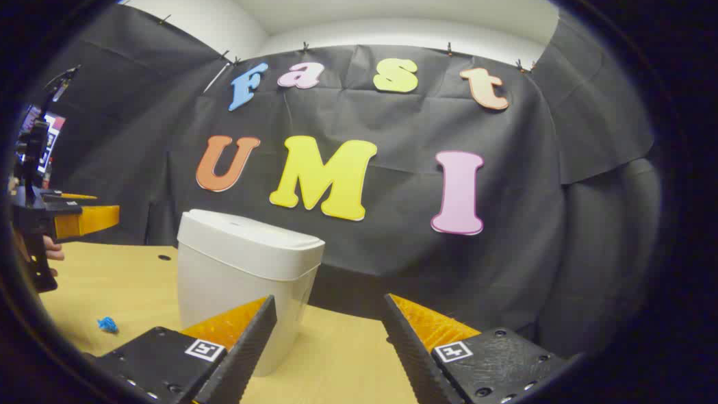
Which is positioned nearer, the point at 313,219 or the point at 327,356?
the point at 327,356

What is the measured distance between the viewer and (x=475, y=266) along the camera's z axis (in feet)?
1.903

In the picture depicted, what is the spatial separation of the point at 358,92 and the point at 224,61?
1087 millimetres

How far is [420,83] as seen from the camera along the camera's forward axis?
0.771m

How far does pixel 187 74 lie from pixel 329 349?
5.291 feet

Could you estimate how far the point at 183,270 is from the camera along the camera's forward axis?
0.233 meters

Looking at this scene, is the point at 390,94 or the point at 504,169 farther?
the point at 390,94

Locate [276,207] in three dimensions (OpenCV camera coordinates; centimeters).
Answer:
(-29.5, 2.1, 74.1)

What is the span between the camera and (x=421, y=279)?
60.5 cm

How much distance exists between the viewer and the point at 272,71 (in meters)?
0.918

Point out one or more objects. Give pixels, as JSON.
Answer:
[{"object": "small blue scrap", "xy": [108, 324]}]

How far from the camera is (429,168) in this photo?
26.70 inches

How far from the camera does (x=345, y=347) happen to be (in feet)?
1.348

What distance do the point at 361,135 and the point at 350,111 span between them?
139 millimetres

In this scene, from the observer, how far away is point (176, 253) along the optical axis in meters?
0.668

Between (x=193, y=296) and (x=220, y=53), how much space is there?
1.653 metres

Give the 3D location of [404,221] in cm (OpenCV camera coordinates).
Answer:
(13.9, 6.6, 64.5)

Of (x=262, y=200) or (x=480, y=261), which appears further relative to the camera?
(x=262, y=200)
